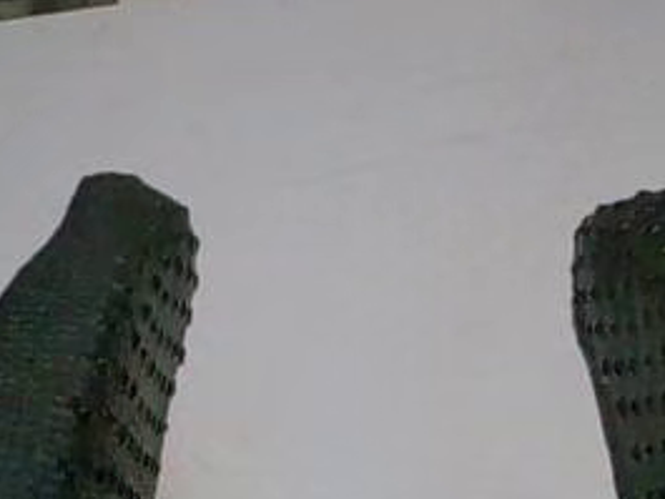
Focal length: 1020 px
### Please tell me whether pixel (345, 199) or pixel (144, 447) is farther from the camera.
pixel (345, 199)

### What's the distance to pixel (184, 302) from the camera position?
4.0 inches

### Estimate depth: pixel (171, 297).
3.8 inches

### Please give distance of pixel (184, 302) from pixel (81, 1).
38.6 inches

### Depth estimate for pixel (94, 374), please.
2.7 inches

